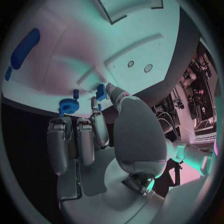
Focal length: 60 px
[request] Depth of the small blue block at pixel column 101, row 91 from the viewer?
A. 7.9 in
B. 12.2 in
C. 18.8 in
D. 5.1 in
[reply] D
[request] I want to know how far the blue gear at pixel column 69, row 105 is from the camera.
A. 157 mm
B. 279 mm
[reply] A
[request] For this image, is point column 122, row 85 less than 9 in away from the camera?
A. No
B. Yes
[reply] B
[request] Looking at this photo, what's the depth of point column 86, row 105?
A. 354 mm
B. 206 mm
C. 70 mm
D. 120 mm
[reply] B
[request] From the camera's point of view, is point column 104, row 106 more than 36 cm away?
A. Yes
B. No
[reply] B
